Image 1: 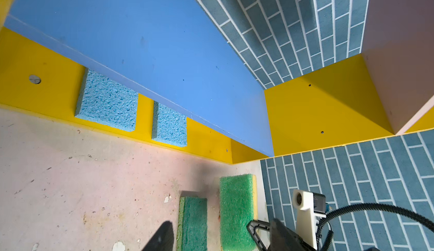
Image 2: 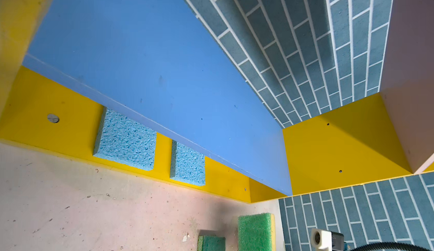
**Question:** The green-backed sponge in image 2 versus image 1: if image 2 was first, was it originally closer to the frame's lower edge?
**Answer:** Yes

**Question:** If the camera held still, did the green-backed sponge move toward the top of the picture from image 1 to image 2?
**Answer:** No

